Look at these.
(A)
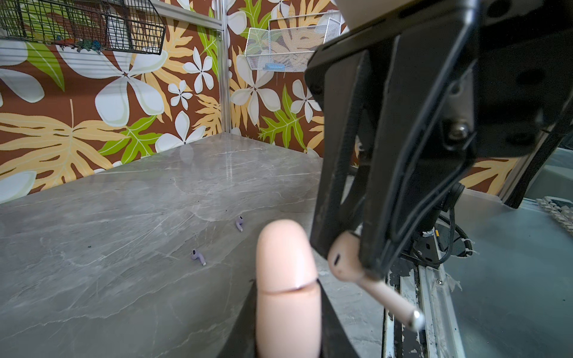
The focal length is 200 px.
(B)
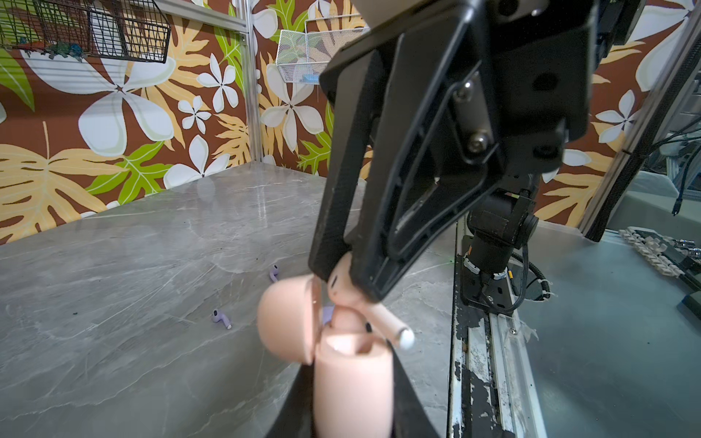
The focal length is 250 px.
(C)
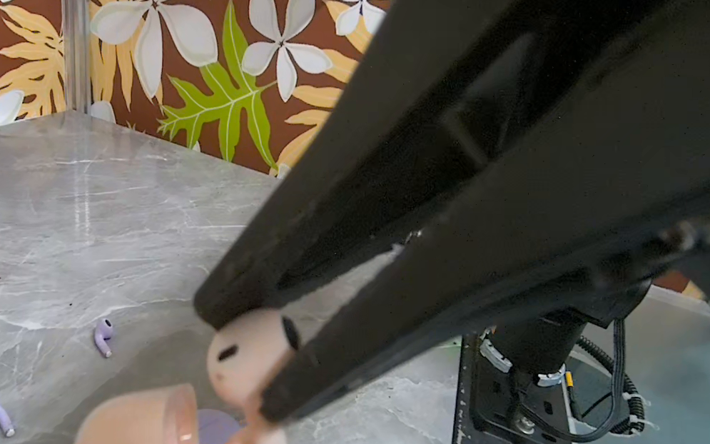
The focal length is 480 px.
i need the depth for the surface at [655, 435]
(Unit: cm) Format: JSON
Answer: {"estimate_cm": 45.1}
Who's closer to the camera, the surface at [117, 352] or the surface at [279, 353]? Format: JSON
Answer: {"estimate": "surface at [279, 353]"}
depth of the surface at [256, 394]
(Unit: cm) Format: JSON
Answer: {"estimate_cm": 7.2}
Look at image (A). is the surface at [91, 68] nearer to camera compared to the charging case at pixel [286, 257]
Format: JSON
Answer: {"estimate": false}
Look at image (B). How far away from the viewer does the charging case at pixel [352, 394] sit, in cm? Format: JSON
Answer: {"estimate_cm": 5.5}
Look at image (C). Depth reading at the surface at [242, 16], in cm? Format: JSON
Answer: {"estimate_cm": 74.5}
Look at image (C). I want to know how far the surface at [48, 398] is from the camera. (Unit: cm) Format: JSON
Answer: {"estimate_cm": 28.5}
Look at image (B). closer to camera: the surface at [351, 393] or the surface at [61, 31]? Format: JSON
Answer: {"estimate": "surface at [351, 393]"}
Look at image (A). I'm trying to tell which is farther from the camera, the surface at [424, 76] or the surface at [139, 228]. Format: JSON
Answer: {"estimate": "surface at [139, 228]"}
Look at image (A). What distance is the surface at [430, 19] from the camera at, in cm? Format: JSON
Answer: {"estimate_cm": 6.7}
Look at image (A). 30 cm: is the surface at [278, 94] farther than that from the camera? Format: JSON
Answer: {"estimate": true}
